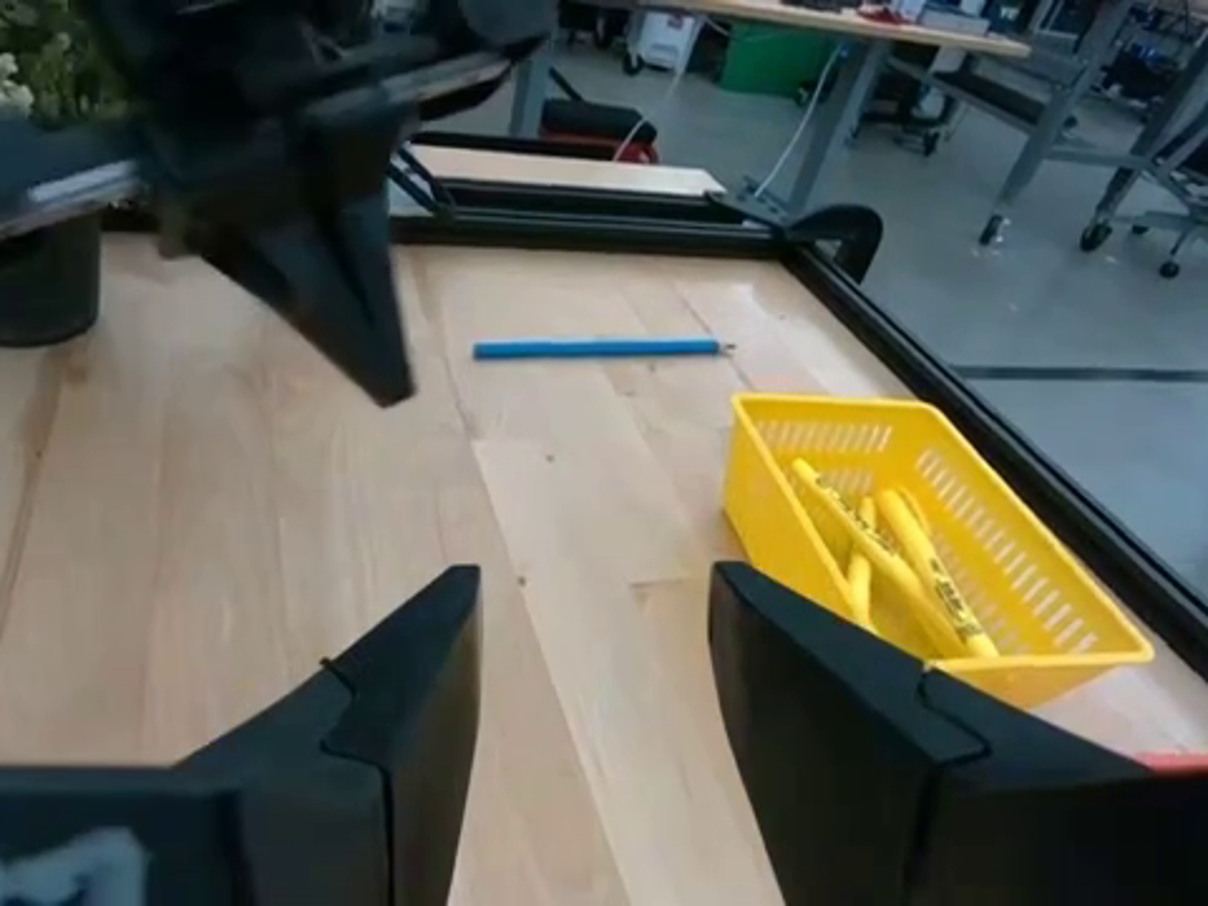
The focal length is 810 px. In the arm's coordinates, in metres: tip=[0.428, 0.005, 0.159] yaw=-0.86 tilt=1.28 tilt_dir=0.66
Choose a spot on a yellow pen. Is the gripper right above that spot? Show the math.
Yellow pen: at (950, 615)
Where the gripper would land: below the image
Error right in the image ≈ 0.186 m
Error up in the image ≈ 0.141 m
Image right, in the arm's axes = (cos(yaw), sin(yaw)) = (cos(-0.86), sin(-0.86)) = (0.652, -0.758)
Image up, in the arm's axes = (-sin(yaw), cos(yaw)) = (0.758, 0.652)
Move = error right × image right + error up × image up = 0.186 × (0.652, -0.758) + 0.141 × (0.758, 0.652) = (0.228, -0.049) m
Goal = tip + move = (0.428, 0.005) + (0.228, -0.049) = (0.656, -0.044) m
Distance to move = √(0.228² + (-0.049)²) = 0.233 m
Lined up (within 0.02 m)? 0.233 ≥ 0.02, so no
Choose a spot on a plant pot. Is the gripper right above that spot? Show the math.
Plant pot: at (21, 288)
Where the gripper would land: below the image
Error right in the image ≈ -0.222 m
Error up in the image ≈ 0.263 m
Image right, in the arm's axes = (cos(yaw), sin(yaw)) = (cos(-0.86), sin(-0.86)) = (0.652, -0.758)
Image up, in the arm's axes = (-sin(yaw), cos(yaw)) = (0.758, 0.652)
Move = error right × image right + error up × image up = -0.222 × (0.652, -0.758) + 0.263 × (0.758, 0.652) = (0.055, 0.340) m
Goal = tip + move = (0.428, 0.005) + (0.055, 0.340) = (0.483, 0.345) m
Distance to move = √(0.055² + 0.340²) = 0.344 m
Lined up (within 0.02 m)? 0.344 ≥ 0.02, so no
